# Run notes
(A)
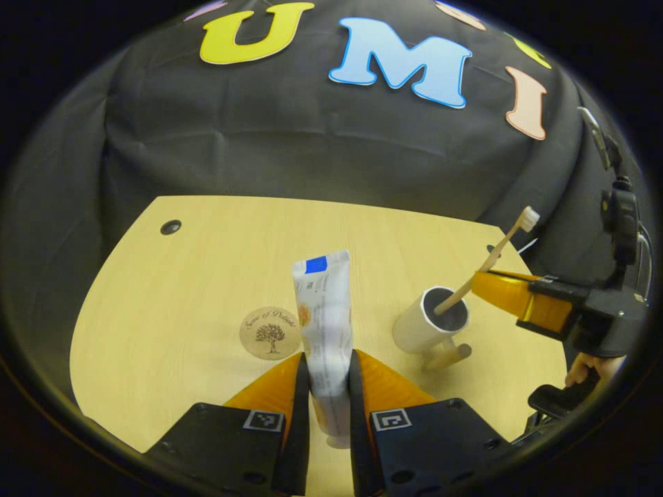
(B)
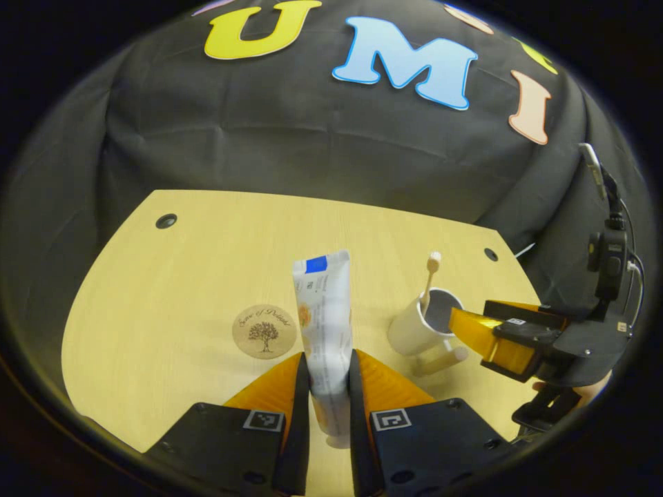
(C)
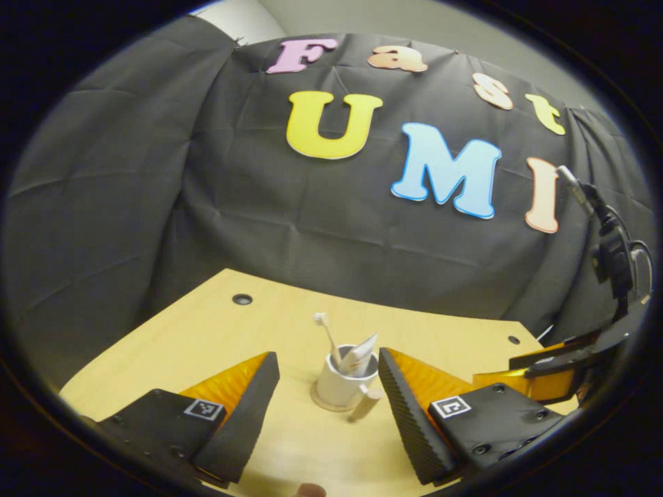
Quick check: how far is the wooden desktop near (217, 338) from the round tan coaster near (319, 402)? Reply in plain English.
The distance is about 27.7 cm.

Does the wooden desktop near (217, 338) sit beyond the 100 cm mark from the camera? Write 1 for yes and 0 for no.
0

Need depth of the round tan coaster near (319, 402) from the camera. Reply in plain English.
Roughly 30.3 cm.

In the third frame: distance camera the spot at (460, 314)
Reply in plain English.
Roughly 82.4 cm.

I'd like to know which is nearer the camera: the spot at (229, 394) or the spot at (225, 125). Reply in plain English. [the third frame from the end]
The spot at (229, 394) is in front.

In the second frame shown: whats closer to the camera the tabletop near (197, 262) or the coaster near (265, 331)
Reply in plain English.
The coaster is closer.

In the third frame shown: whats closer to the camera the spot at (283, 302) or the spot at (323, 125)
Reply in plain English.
The spot at (283, 302) is closest.

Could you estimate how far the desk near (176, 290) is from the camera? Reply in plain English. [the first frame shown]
It's 35.2 cm away.

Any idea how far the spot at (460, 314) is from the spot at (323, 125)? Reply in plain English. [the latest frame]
Roughly 107.5 cm.

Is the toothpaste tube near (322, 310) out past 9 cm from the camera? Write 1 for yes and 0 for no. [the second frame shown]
1

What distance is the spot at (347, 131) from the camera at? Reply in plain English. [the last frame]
Estimated at 74.7 cm.

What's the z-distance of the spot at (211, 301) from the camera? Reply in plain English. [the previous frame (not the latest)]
Its depth is about 34.0 cm.

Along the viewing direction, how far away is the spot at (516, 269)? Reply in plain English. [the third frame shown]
The depth is 69.9 cm.

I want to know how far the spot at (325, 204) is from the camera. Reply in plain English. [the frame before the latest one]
It's 59.6 cm away.

